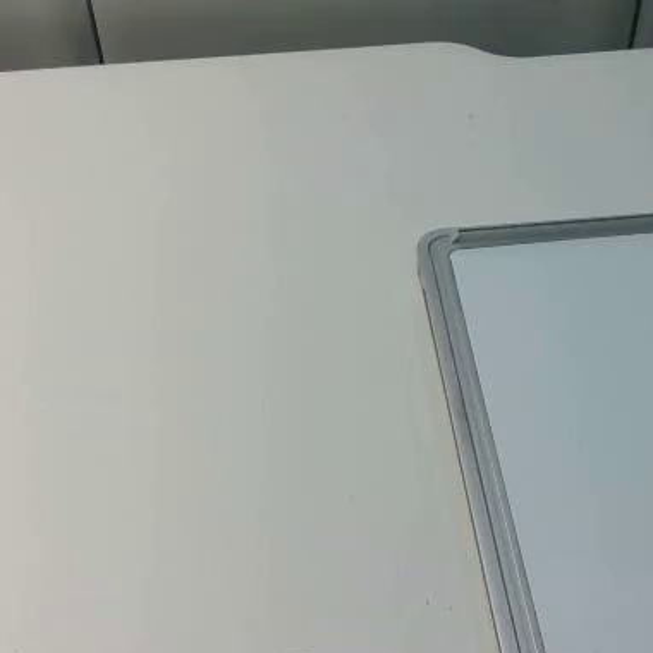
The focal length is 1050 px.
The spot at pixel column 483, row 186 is 0.0 cm above the work surface.
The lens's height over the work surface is 37.5 cm.
